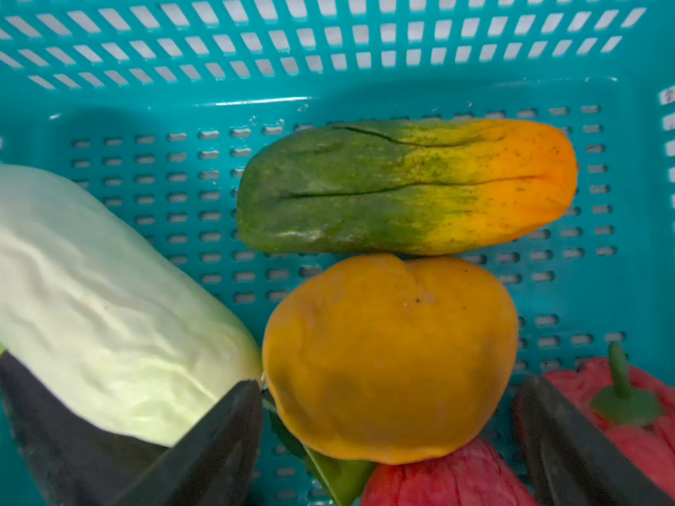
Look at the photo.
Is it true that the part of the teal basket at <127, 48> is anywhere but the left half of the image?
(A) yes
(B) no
B

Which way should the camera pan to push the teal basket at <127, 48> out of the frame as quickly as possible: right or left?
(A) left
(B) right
B

